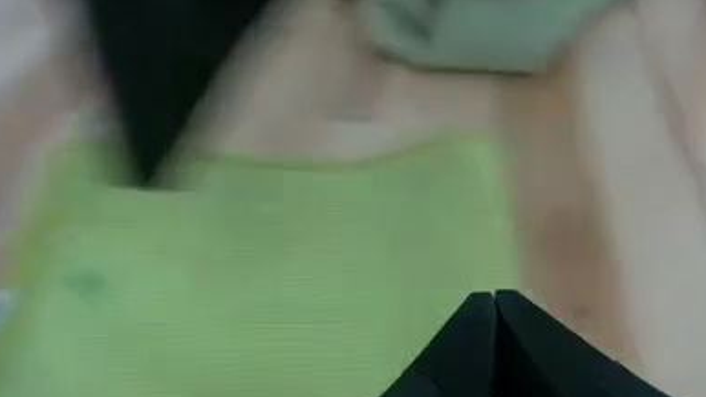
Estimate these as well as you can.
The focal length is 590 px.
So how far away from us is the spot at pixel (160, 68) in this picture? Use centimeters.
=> ~14.4 cm.
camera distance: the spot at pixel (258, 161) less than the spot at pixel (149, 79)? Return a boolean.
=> False
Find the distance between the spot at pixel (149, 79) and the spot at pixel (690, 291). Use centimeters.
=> ~17.1 cm.
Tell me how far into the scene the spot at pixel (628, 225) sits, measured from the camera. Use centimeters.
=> ~20.3 cm.
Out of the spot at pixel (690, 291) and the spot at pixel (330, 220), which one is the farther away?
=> The spot at pixel (330, 220).
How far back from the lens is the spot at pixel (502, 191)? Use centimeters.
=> ~22.2 cm.
